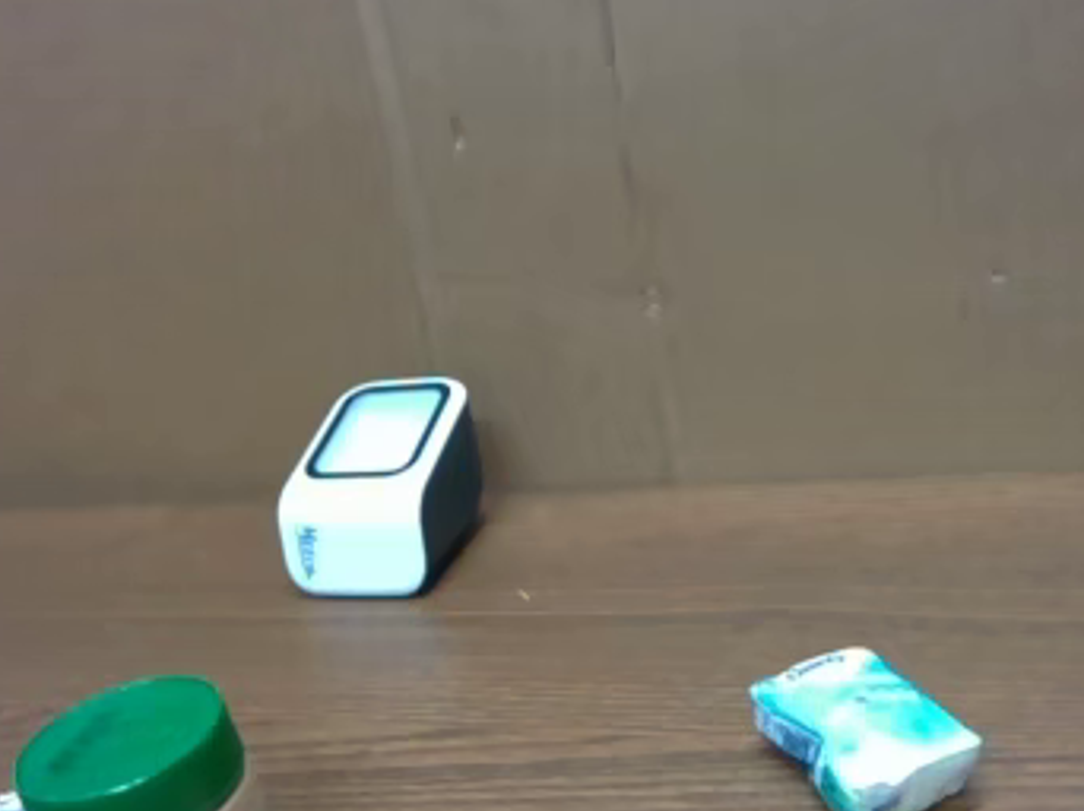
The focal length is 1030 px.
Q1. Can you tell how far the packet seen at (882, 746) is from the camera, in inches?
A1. 13.6 in

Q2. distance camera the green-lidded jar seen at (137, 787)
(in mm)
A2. 304 mm

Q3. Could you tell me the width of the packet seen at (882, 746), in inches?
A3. 2.7 in

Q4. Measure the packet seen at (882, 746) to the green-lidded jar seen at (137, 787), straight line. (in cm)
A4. 23.6 cm

